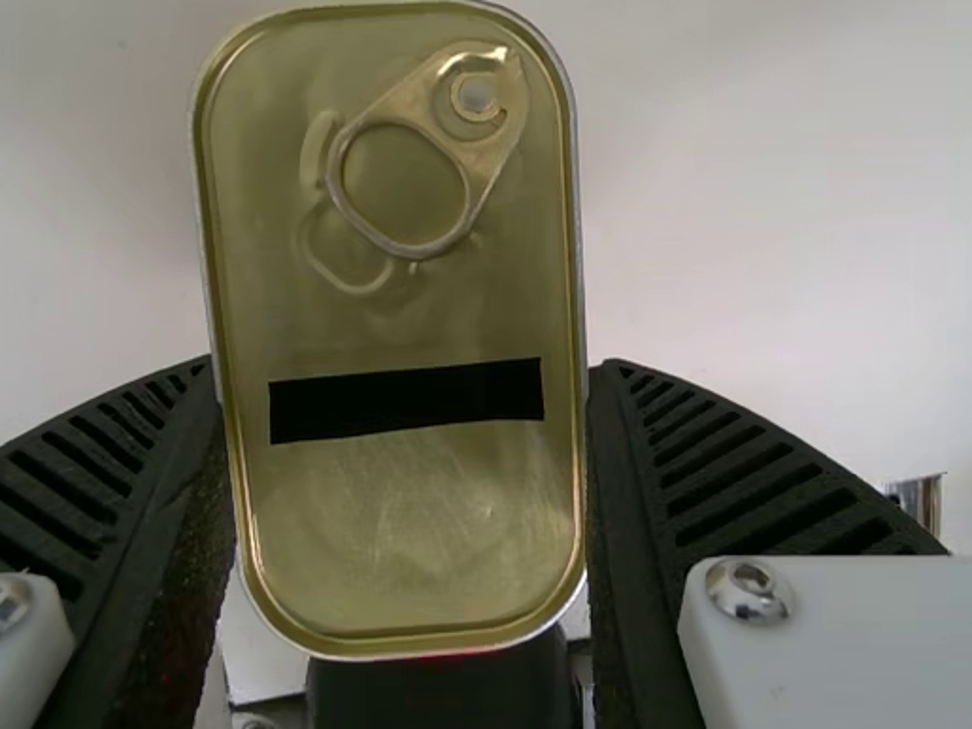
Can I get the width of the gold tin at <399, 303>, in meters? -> About 0.056 m
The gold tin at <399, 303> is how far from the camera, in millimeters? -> About 112 mm
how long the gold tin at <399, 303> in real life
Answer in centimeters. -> About 10.0 cm
